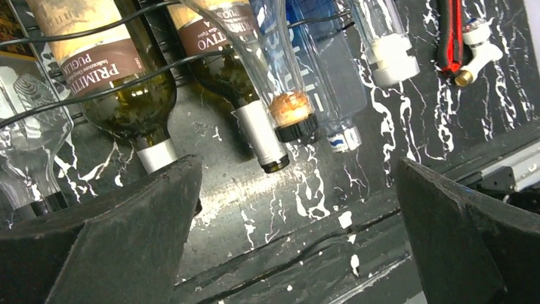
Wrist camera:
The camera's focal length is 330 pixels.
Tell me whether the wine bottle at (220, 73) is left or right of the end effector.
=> Left.
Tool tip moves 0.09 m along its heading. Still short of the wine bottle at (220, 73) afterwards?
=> Yes.
